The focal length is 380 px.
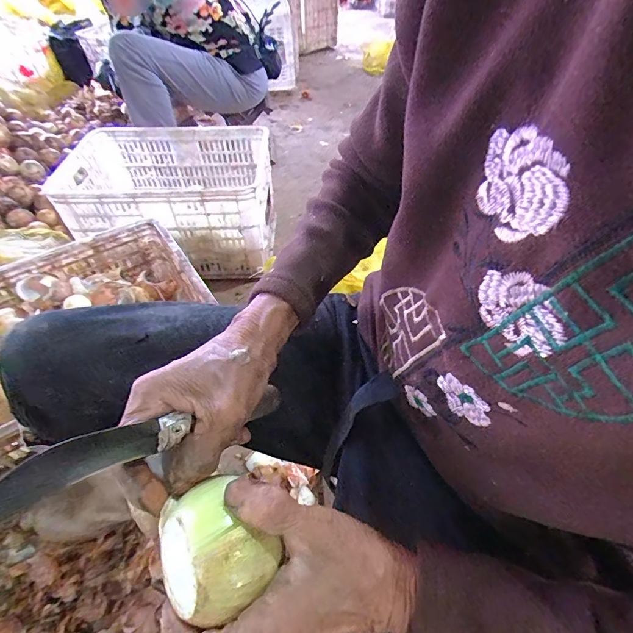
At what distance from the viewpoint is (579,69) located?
12.8cm

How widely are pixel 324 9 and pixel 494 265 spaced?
8.772 ft

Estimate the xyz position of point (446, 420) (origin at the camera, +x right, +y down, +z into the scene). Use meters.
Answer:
(0.081, 0.065, 0.236)

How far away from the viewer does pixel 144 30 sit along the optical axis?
114.0 cm

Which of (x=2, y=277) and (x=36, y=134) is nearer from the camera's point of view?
(x=2, y=277)

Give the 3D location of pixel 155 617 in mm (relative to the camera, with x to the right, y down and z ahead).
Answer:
(-242, 453, 573)

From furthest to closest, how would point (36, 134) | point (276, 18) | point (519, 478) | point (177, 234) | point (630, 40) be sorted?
point (276, 18), point (36, 134), point (177, 234), point (519, 478), point (630, 40)

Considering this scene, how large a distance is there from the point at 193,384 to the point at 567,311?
7.58 inches

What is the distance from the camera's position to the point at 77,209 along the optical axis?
93.4 centimetres

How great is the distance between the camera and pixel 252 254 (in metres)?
1.059

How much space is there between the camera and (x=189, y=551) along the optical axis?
0.195 metres

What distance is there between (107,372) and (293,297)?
193 mm

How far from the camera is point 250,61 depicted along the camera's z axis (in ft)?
4.090

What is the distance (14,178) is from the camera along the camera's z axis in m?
1.232

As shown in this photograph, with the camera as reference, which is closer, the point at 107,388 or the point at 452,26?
the point at 452,26

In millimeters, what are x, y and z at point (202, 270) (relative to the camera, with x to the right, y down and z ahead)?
(-329, -132, 1095)

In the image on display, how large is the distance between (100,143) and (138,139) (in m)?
0.106

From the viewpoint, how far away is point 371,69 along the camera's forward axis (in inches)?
87.55

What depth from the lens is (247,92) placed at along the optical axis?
1.308 meters

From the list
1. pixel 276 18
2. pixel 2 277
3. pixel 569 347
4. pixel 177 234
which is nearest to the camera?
pixel 569 347

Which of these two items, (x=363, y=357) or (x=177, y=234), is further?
(x=177, y=234)

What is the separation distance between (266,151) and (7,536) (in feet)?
3.271

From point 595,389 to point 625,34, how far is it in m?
0.118
